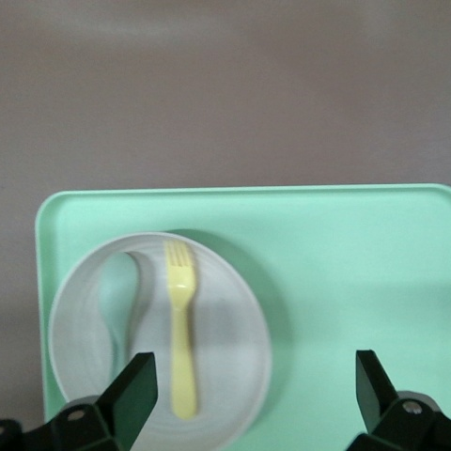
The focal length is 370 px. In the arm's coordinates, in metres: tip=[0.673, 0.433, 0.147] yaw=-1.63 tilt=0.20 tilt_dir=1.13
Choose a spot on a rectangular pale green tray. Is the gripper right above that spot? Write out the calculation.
Rectangular pale green tray: at (356, 267)
Going straight down, the gripper lands at: (298, 290)
Error right in the picture ≈ 0.048 m
Error up in the picture ≈ 0.020 m
Picture right, in the arm's axes = (cos(yaw), sin(yaw)) = (cos(-1.63), sin(-1.63)) = (-0.059, -0.998)
Picture up, in the arm's axes = (-sin(yaw), cos(yaw)) = (0.998, -0.059)
Move = error right * picture right + error up * picture up = 0.048 * (-0.059, -0.998) + 0.020 * (0.998, -0.059) = (0.017, -0.049) m
Goal = tip + move = (0.673, 0.433) + (0.017, -0.049) = (0.690, 0.384) m
Length of the move = sqrt(0.017^2 + (-0.049)^2) = 0.052 m
Lined up (within 0.02 m)? 0.052 >= 0.02, so no
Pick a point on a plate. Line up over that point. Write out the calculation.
Plate: at (231, 337)
Going straight down, the gripper lands at: (298, 290)
Error right in the picture ≈ -0.059 m
Error up in the picture ≈ -0.042 m
Picture right, in the arm's axes = (cos(yaw), sin(yaw)) = (cos(-1.63), sin(-1.63)) = (-0.059, -0.998)
Picture up, in the arm's axes = (-sin(yaw), cos(yaw)) = (0.998, -0.059)
Move = error right * picture right + error up * picture up = -0.059 * (-0.059, -0.998) + (-0.042) * (0.998, -0.059) = (-0.038, 0.061) m
Goal = tip + move = (0.673, 0.433) + (-0.038, 0.061) = (0.635, 0.494) m
Length of the move = sqrt((-0.038)^2 + 0.061^2) = 0.072 m
Lined up already (within 0.02 m)? 0.072 >= 0.02, so no
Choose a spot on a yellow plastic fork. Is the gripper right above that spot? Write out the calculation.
Yellow plastic fork: at (178, 258)
Going straight down, the gripper lands at: (298, 290)
Error right in the picture ≈ -0.101 m
Error up in the picture ≈ 0.027 m
Picture right, in the arm's axes = (cos(yaw), sin(yaw)) = (cos(-1.63), sin(-1.63)) = (-0.059, -0.998)
Picture up, in the arm's axes = (-sin(yaw), cos(yaw)) = (0.998, -0.059)
Move = error right * picture right + error up * picture up = -0.101 * (-0.059, -0.998) + 0.027 * (0.998, -0.059) = (0.033, 0.099) m
Goal = tip + move = (0.673, 0.433) + (0.033, 0.099) = (0.706, 0.532) m
Length of the move = sqrt(0.033^2 + 0.099^2) = 0.104 m
Lined up (within 0.02 m)? 0.104 >= 0.02, so no
